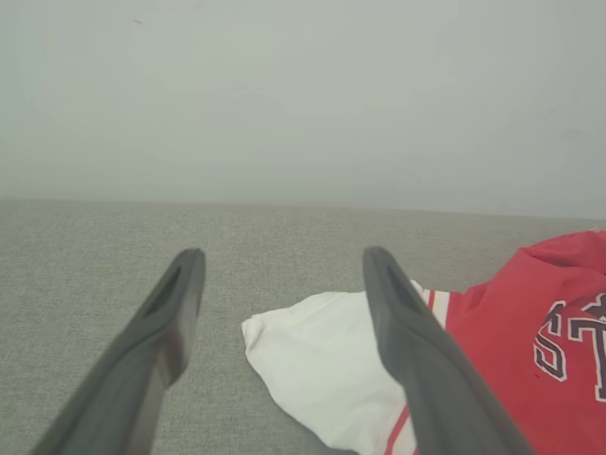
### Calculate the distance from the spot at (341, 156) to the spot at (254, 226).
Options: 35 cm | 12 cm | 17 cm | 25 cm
25 cm

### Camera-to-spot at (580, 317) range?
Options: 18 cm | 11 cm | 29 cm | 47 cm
29 cm

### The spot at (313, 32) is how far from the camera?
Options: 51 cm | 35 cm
51 cm

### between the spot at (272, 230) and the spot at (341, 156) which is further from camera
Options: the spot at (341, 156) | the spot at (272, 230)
the spot at (341, 156)

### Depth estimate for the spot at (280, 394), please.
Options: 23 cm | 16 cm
23 cm

